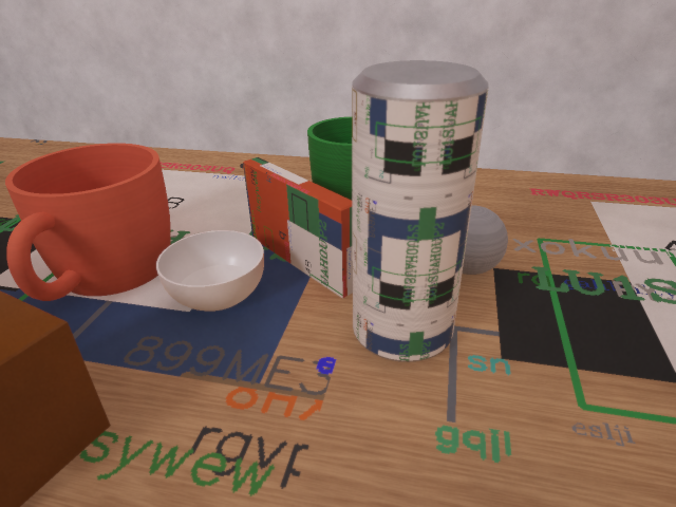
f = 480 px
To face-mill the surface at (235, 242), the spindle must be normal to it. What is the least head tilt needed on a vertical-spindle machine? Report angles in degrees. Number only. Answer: 82
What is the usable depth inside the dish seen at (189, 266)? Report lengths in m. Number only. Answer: 0.021
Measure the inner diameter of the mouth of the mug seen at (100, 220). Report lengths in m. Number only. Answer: 0.076
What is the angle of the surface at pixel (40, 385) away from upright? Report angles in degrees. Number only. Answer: 0
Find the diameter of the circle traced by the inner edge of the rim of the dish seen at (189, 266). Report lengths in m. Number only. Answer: 0.059
